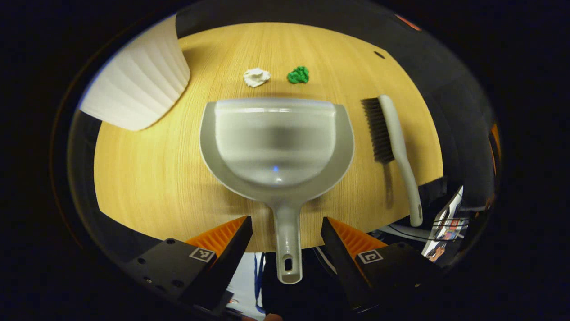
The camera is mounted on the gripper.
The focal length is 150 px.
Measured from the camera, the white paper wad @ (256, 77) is 238 mm away.
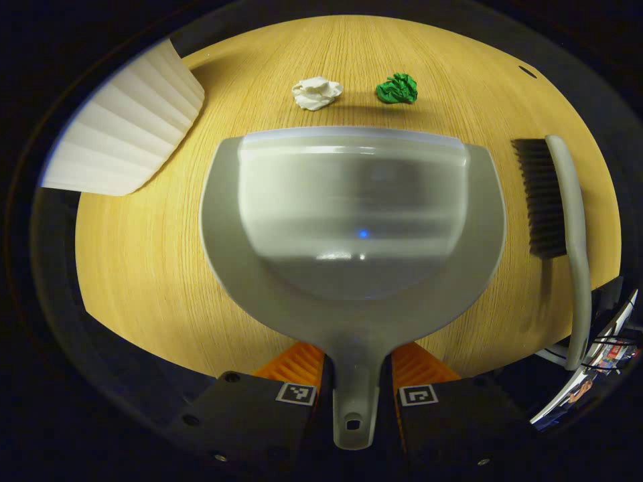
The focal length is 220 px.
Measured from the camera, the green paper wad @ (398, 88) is 180 mm away.
